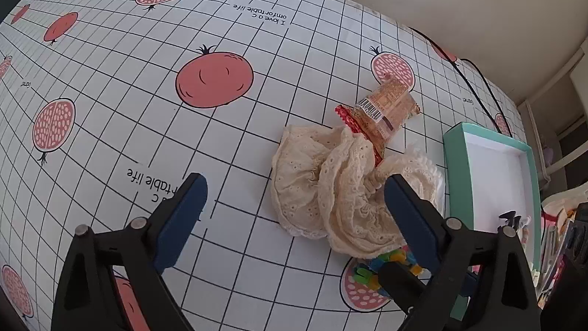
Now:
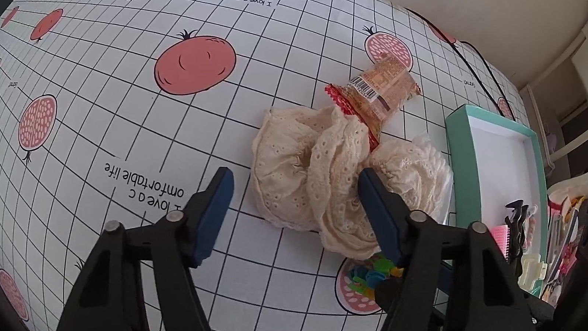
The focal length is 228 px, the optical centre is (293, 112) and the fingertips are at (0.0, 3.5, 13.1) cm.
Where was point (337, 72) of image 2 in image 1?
[346, 91]
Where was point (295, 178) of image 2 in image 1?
[310, 191]
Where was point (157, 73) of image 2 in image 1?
[179, 85]
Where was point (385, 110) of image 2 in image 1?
[389, 129]
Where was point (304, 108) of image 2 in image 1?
[317, 126]
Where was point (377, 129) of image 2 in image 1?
[381, 147]
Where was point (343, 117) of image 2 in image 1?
[351, 136]
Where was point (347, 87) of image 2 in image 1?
[355, 108]
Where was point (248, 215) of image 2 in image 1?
[265, 220]
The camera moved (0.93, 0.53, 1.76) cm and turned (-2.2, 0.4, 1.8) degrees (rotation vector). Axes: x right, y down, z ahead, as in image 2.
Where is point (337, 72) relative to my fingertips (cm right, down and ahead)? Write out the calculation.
Match in image 1: (346, 91)
Lens distortion: small
With the camera's turn undone = (346, 91) rotated by (2.2, -0.4, -1.8) degrees = (344, 81)
Disparity in y = 81 - 72 = 9 px, too small to triangulate
Estimated depth ≈ 19.6 cm
Right of the camera ≈ 3.9 cm
Down from the camera ≈ -3.6 cm
From the fingertips = (right, down, depth) - fingertips = (3.9, -3.6, 19.6) - (0.0, 3.5, 13.1) = (3.9, -7.1, 6.5) cm
Between the fingers? no
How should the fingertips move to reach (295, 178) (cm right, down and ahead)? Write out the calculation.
Match in image 1: (310, 191)
Lens distortion: too large to triangulate
Estimated depth ≈ 11.9 cm
Right of the camera = (x - centre x) * depth / focal length = (295 - 293) * 11.9 / 228 = 0.1 cm
Down from the camera = (y - centre y) * depth / focal length = (178 - 112) * 11.9 / 228 = 3.4 cm
From the fingertips = (right, down, depth) - fingertips = (0.1, 3.4, 11.9) - (0.0, 3.5, 13.1) = (0.1, -0.1, -1.2) cm
Between the fingers? yes
